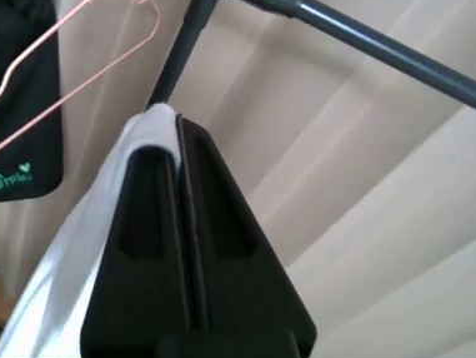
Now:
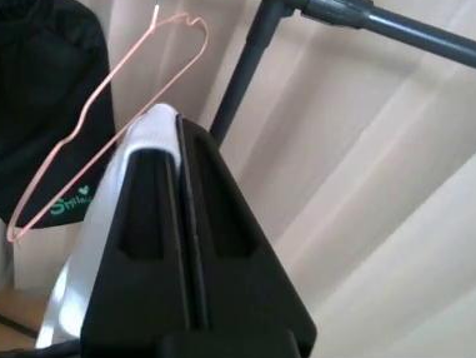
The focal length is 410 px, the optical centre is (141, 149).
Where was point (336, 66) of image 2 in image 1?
[283, 64]
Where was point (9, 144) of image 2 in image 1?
out of view
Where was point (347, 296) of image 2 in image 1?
hidden
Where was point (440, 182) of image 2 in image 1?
[370, 186]
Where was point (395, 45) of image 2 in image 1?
[338, 47]
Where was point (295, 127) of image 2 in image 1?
[240, 121]
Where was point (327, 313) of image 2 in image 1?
hidden
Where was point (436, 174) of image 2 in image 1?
[368, 179]
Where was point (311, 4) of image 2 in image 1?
out of view
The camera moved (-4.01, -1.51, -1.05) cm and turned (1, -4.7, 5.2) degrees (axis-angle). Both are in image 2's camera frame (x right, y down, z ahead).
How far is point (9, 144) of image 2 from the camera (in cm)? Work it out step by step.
Same point in image 1: out of view, so can't triangulate
Depth by eye ≈ 66.3 cm
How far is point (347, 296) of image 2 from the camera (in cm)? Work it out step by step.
Same point in image 1: hidden, so can't triangulate
Depth by eye ≈ 83.5 cm
